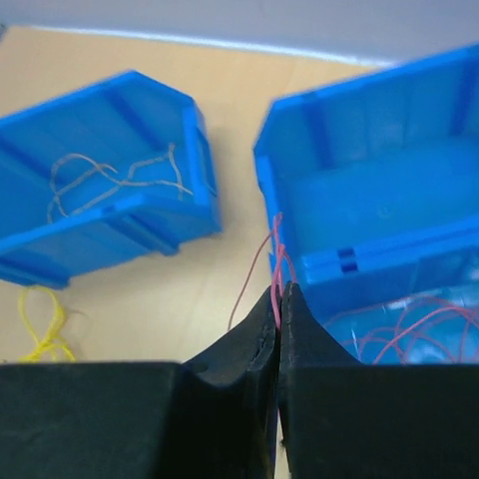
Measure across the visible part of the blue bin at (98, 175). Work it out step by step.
Physical span ≈ 17.3 cm
Edges: (60, 98), (111, 265)
Span in pixels = √((111 - 60)² + (265 - 98)²) = 175 px
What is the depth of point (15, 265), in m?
0.37
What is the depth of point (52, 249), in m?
0.36
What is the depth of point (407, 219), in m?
0.38
